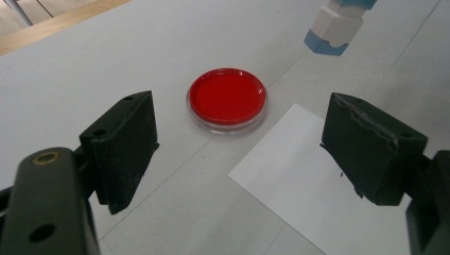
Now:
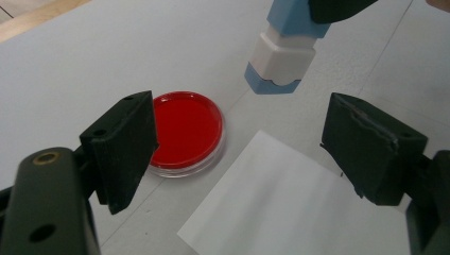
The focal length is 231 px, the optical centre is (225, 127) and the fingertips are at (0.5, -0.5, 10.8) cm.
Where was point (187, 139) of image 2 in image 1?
[234, 104]
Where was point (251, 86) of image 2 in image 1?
[310, 48]
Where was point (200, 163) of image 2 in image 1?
[246, 122]
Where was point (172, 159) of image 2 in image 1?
[222, 118]
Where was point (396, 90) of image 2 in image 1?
[417, 80]
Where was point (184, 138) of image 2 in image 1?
[231, 103]
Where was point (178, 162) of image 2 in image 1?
[227, 119]
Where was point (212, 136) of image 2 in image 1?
[256, 104]
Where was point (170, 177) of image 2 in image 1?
[220, 133]
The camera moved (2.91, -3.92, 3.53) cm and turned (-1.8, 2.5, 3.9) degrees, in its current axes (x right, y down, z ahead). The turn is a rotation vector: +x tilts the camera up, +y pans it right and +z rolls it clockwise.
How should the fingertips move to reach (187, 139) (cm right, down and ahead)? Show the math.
In image 1: (234, 104)
Lens distortion: small
Corrected for the turn = (234, 104) rotated by (1.8, -2.5, -3.9) degrees = (222, 96)
Disparity in y = 96 − 139 = -43 px
Pixels from centre = 96 − 127 = -31 px
Depth = (focal length × move down − pixels from centre × move ahead) ÷ disparity = (231 × (-3.92) − (-31) × 3.53) ÷ (-43) = (-905.52 − (-109.43)) ÷ (-43) = -796.09 ÷ (-43) = 18.5 cm
Right of the camera = (x − centre x) × depth ÷ focal length = (187 − 225) × 18.5 ÷ 231 = -3.0 cm
Down from the camera = (y − centre y) × depth ÷ focal length = (139 − 127) × 18.5 ÷ 231 = 1.0 cm
Offset = (right, down, depth) − fingertips = (-3.0, 1.0, 18.5) − (0.5, -0.5, 10.8) = (-3.5, 1.5, 7.7) cm
Between the fingers? no
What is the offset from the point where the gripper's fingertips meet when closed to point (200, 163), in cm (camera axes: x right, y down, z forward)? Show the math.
In image 1: (246, 122)
Lens distortion: small
Corrected for the turn = (246, 122) rotated by (1.8, -2.5, -3.9) degrees = (235, 114)
Disparity in y = 114 − 163 = -49 px
Pixels from centre = 114 − 127 = -13 px
Depth = (focal length × move down − pixels from centre × move ahead) ÷ disparity = (231 × (-3.92) − (-13) × 3.53) ÷ (-49) = (-905.52 − (-45.89)) ÷ (-49) = -859.63 ÷ (-49) = 17.5 cm
Right of the camera = (x − centre x) × depth ÷ focal length = (200 − 225) × 17.5 ÷ 231 = -1.9 cm
Down from the camera = (y − centre y) × depth ÷ focal length = (163 − 127) × 17.5 ÷ 231 = 2.7 cm
Offset = (right, down, depth) − fingertips = (-1.9, 2.7, 17.5) − (0.5, -0.5, 10.8) = (-2.4, 3.2, 6.7) cm
Between the fingers? no
